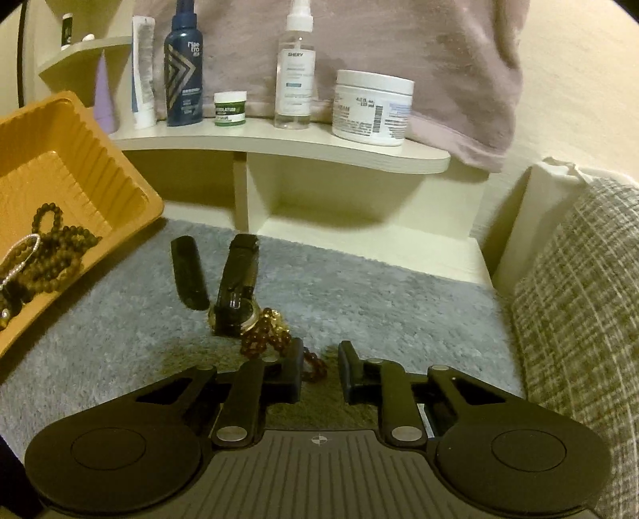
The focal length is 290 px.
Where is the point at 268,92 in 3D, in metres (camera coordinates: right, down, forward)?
(-0.050, -0.184, 0.259)

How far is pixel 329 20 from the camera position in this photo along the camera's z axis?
7.90 inches

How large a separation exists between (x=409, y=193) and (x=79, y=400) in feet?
1.129

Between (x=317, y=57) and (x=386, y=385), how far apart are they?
0.276 metres

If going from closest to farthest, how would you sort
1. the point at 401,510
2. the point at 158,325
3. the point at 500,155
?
the point at 401,510, the point at 158,325, the point at 500,155

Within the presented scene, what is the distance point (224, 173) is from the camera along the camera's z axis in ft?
1.102

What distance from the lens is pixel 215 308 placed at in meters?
0.175

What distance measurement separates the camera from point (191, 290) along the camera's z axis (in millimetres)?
195

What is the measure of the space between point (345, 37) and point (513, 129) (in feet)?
0.601

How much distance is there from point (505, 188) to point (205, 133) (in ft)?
1.089

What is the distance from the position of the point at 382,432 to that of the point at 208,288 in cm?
18.5

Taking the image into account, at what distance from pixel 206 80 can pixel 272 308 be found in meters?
0.256

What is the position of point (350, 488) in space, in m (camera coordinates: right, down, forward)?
(0.006, 0.036, 0.041)

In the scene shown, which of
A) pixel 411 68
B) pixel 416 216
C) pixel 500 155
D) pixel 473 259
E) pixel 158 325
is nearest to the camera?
pixel 158 325

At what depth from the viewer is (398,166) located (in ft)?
0.662

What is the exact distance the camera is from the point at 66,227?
0.712 feet

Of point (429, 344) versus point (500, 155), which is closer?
point (429, 344)

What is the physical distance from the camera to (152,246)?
0.815 ft

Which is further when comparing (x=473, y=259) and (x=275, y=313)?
(x=473, y=259)

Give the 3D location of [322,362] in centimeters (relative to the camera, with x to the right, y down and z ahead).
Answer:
(0.3, 5.2, 16.9)

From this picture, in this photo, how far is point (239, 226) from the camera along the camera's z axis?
0.274m

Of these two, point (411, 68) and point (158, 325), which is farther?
point (411, 68)

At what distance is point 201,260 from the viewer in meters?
0.236
